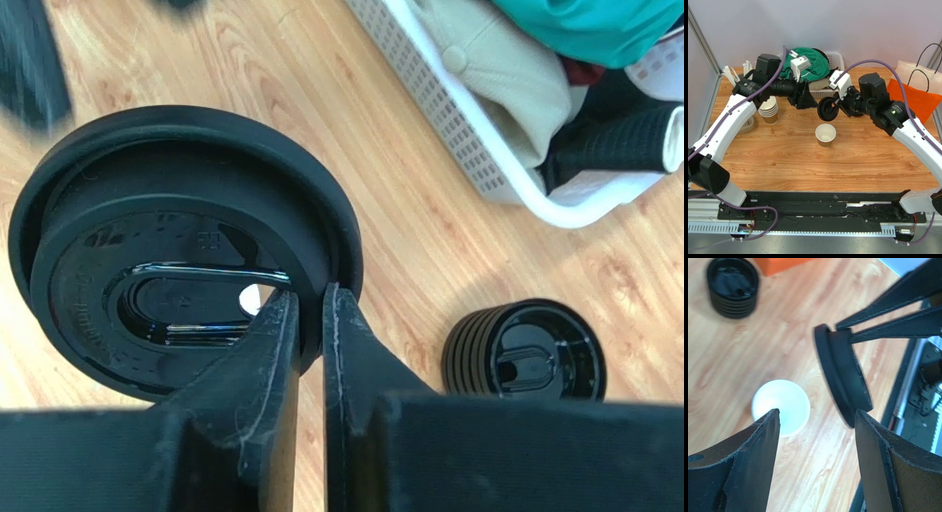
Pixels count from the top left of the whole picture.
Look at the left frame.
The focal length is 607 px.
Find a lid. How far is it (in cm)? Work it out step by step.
Pixel: (166, 247)
Endpoints: (16, 282), (353, 211)
Size in the image = sqrt((353 - 16)^2 + (282 - 211)^2) = 344 px
True size ≈ 8.2 cm
Depth = focal length * true size / size in the image = 607 * 8.2 / 344 = 14.5 cm
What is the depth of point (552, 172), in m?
0.427
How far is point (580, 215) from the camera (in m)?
0.387
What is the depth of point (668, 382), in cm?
49.9
